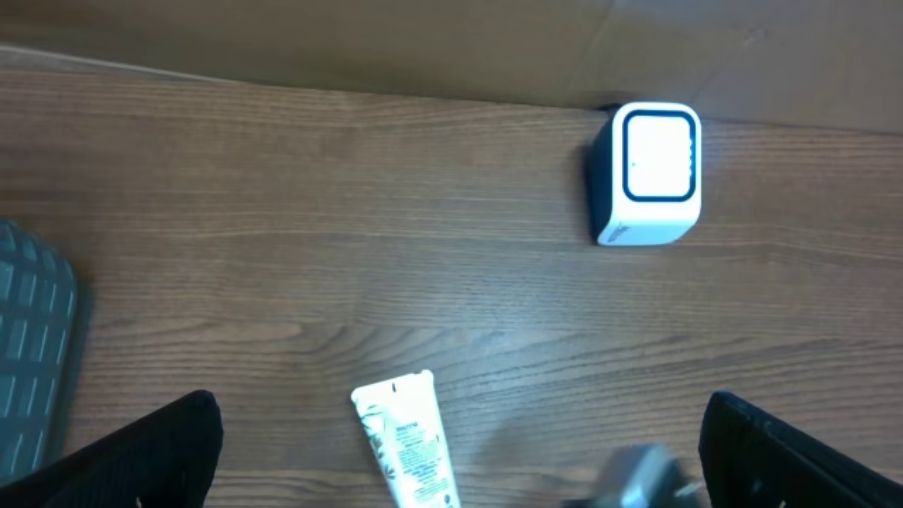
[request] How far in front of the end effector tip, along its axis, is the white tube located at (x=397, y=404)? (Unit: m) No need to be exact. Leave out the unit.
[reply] 0.22
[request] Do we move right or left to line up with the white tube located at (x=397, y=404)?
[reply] left
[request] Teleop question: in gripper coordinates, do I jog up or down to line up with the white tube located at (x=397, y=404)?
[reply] down
